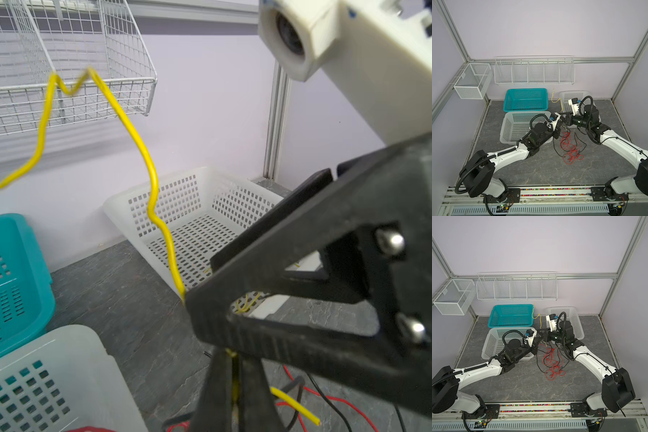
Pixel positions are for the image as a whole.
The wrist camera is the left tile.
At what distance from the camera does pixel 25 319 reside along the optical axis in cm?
38.4

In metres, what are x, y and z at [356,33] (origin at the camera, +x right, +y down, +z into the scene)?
(0.046, -0.055, 0.075)

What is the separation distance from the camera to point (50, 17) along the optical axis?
0.336 metres

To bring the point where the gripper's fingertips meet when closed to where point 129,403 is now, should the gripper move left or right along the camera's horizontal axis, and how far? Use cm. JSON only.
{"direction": "left", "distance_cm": 7.6}

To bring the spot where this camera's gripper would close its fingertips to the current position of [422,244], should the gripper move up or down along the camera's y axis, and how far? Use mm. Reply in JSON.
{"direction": "up", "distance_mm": 43}

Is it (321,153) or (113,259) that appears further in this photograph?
(321,153)

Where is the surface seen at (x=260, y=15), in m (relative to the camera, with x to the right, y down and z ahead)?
(0.019, -0.079, 0.100)

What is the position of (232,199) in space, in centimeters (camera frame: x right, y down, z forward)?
(3.9, -3.4, 54.2)

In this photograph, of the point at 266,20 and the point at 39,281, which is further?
the point at 39,281

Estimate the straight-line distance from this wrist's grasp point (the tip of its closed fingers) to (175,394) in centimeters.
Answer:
26.7

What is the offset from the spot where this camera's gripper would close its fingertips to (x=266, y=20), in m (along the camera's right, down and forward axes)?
(0.016, -0.126, 0.005)

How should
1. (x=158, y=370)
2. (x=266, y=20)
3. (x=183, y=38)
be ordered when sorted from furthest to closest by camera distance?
1. (x=183, y=38)
2. (x=158, y=370)
3. (x=266, y=20)

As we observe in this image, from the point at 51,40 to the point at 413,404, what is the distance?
50.5 centimetres

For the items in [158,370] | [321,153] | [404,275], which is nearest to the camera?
[404,275]

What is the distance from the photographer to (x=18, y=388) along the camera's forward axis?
0.252 m

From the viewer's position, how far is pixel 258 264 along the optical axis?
75 millimetres

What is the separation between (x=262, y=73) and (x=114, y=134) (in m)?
0.411

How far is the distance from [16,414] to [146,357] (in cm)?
13.4

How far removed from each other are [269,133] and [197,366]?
2.024 ft

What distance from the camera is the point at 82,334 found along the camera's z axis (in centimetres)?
25.7

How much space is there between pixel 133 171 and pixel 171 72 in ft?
0.661

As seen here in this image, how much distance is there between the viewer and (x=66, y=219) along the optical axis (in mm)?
484

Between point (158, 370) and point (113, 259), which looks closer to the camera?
point (158, 370)

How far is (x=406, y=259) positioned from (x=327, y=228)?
0.067ft

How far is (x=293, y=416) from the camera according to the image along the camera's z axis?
0.924 ft

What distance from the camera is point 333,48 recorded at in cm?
8.6

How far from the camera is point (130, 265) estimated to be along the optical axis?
0.474 m
